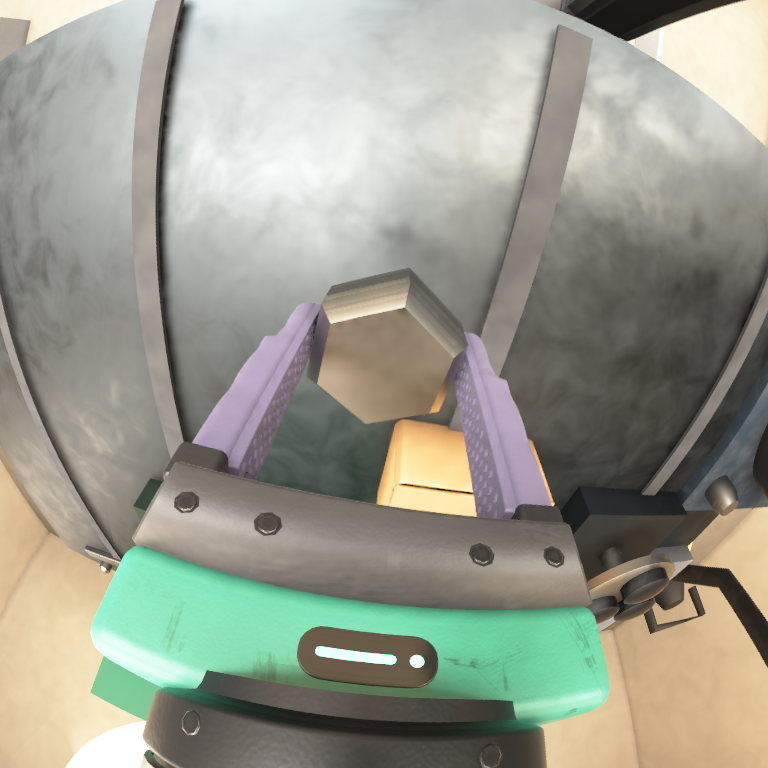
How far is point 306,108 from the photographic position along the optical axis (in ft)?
0.732

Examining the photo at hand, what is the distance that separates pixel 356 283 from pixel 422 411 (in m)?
0.060

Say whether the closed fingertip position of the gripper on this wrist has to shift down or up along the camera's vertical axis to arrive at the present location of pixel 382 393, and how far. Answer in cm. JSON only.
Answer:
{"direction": "down", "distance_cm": 2.7}

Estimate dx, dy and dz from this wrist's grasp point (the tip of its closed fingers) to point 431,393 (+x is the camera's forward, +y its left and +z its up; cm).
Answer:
(-1.9, -1.7, -2.7)

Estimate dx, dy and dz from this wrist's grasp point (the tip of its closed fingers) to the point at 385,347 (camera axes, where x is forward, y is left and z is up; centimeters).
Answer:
(-2.9, 0.1, -1.0)

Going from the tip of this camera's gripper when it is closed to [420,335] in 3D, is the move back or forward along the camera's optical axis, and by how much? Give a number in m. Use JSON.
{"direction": "back", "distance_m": 0.033}

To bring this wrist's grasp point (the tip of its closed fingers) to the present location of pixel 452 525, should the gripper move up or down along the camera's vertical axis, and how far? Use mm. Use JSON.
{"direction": "down", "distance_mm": 49}

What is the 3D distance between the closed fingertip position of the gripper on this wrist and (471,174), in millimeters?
175

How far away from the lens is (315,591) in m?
0.047

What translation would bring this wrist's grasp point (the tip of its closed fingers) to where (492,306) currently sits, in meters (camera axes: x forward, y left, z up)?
(0.131, -0.091, 0.043)

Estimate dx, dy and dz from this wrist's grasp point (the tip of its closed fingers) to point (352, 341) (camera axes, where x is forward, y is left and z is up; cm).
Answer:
(-3.0, 1.4, -0.7)

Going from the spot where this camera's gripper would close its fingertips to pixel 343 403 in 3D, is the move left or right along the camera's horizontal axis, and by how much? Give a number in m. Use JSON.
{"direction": "left", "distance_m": 0.019}

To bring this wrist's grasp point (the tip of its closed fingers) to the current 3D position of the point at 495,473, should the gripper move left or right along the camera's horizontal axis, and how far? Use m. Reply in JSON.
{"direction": "right", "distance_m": 0.028}

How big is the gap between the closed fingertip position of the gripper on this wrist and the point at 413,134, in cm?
18.1

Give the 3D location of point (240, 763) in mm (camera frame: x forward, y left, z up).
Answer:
(19, 14, -36)

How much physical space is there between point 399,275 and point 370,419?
2.44 inches

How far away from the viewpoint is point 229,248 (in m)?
0.290

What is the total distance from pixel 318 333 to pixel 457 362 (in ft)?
0.186

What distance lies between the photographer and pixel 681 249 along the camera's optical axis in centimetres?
25.4

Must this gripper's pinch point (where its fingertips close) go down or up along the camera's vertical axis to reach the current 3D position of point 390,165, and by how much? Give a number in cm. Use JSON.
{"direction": "up", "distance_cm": 14.6}
